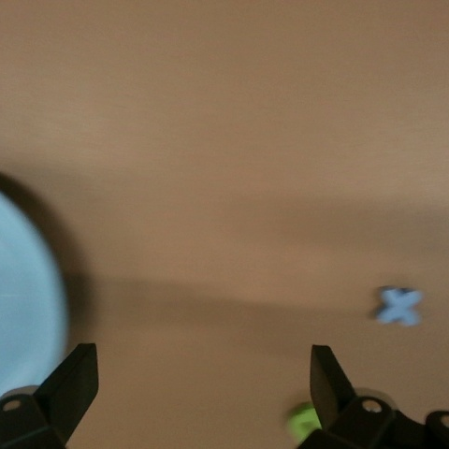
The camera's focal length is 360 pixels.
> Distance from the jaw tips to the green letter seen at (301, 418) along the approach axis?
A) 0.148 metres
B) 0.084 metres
B) 0.084 metres
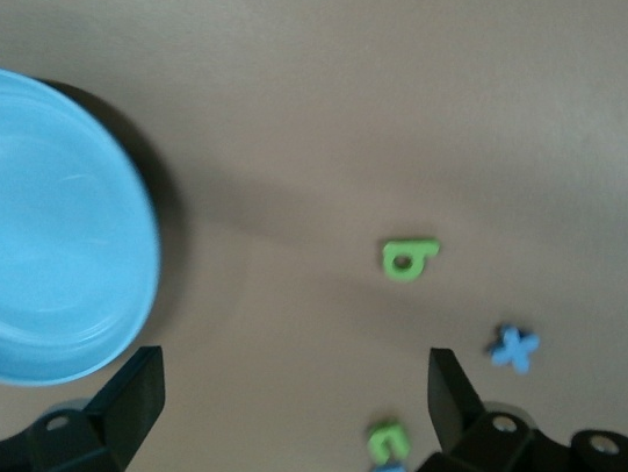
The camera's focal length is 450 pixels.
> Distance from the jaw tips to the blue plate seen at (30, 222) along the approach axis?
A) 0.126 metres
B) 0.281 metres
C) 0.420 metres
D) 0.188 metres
A) 0.126 metres
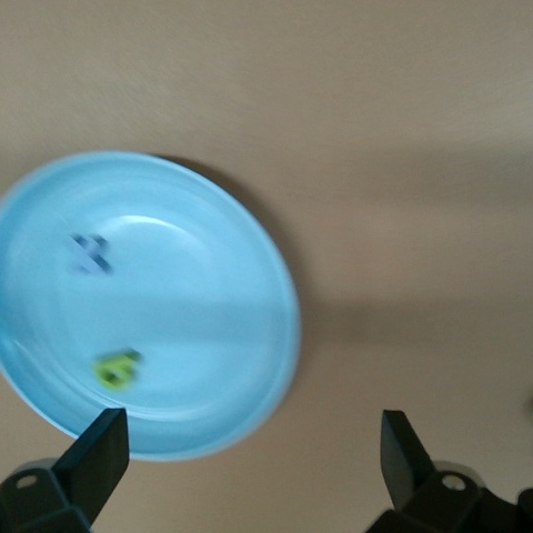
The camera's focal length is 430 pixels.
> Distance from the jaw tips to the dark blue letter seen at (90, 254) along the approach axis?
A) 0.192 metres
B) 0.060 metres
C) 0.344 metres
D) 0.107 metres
D) 0.107 metres
